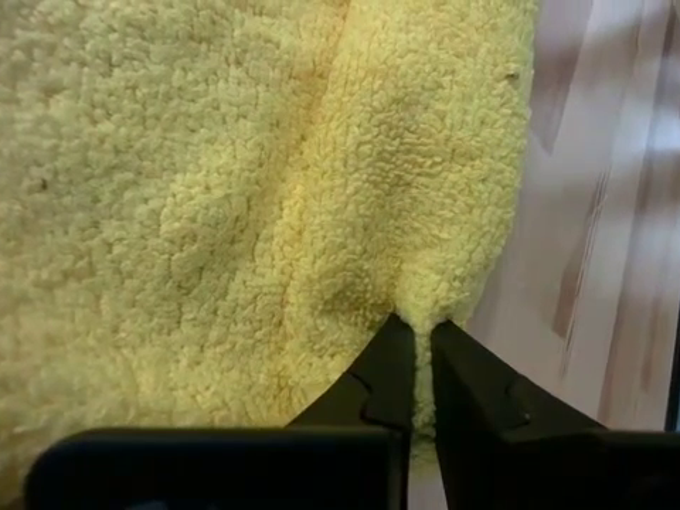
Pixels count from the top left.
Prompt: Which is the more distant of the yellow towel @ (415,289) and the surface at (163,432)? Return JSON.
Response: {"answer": "yellow towel @ (415,289)"}

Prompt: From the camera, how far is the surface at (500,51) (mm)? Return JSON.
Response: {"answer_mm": 116}

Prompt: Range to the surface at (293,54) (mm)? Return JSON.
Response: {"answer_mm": 109}

